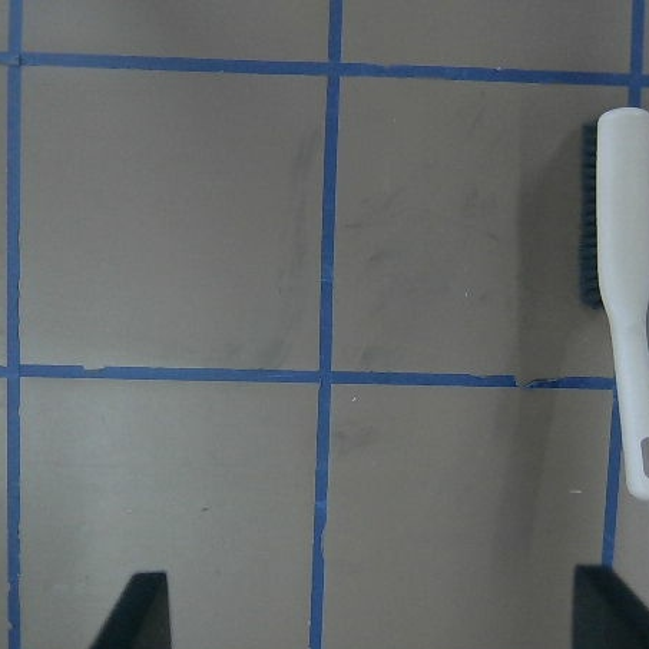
Up/down (gripper camera) from the tool axis to the white brush handle @ (625, 128):
Up.
lateral correction for the white brush handle @ (625, 128):
Right.
the white brush handle @ (625, 128) forward offset from the gripper tips along the tool axis:
340 mm.
